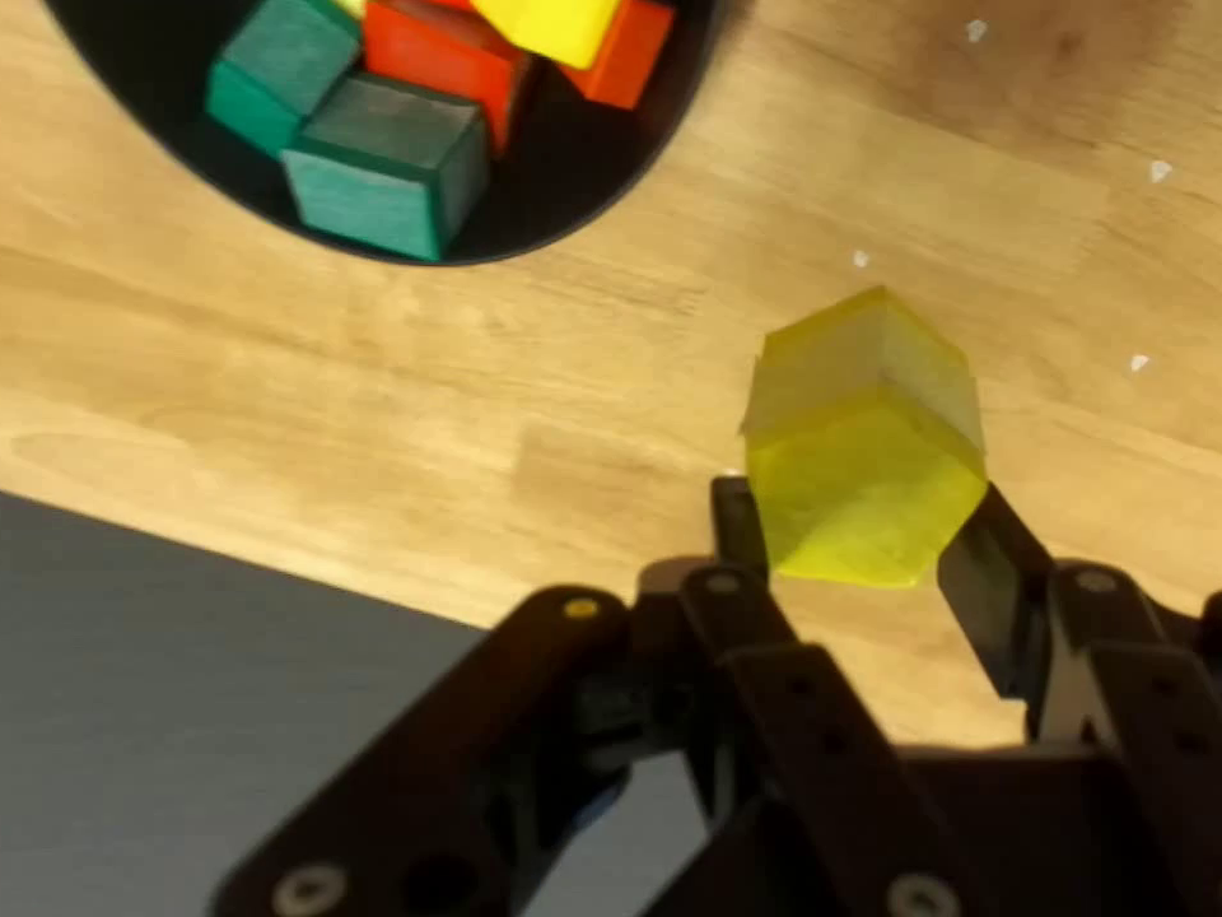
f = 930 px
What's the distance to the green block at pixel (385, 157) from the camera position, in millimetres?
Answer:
236
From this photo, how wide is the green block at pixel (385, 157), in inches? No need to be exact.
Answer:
2
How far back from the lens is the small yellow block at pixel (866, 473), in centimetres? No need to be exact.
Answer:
15
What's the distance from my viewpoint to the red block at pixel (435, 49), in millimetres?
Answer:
244
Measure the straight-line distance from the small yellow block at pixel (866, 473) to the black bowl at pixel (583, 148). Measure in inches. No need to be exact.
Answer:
6
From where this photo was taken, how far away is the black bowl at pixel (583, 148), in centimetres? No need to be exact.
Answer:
26
